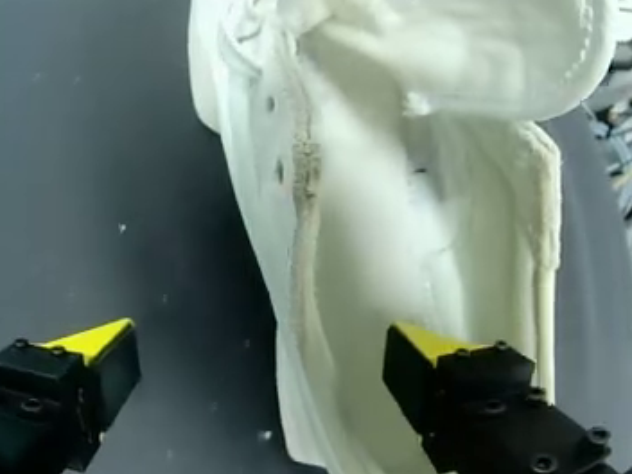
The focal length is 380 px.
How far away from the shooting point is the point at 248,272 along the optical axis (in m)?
0.17

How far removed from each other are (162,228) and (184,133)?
4.8 cm

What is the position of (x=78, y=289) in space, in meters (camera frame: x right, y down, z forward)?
(-0.113, 0.029, 0.156)

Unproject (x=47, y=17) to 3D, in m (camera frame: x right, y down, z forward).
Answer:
(-0.169, -0.136, 0.165)

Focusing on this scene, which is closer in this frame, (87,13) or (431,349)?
(431,349)

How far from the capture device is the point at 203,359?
0.16m

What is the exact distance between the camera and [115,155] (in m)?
0.17

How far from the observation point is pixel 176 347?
0.529ft

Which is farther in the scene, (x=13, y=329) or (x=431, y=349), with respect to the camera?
(x=13, y=329)

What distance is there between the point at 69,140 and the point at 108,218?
50mm

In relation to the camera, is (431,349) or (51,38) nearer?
(431,349)

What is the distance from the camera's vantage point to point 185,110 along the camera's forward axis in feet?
0.57

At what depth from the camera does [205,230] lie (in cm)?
16.9

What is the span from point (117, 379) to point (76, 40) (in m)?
0.19

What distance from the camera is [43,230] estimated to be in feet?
0.51

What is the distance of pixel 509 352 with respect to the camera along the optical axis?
82 mm

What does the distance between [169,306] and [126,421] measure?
65 mm

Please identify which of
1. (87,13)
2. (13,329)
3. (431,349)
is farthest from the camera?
(87,13)

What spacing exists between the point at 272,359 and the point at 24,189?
0.508 ft

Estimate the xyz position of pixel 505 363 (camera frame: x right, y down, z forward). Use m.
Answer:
(0.044, 0.030, 0.077)

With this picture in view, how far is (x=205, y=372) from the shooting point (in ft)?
0.53

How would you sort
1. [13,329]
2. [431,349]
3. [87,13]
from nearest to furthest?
[431,349] < [13,329] < [87,13]

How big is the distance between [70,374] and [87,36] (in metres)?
0.20
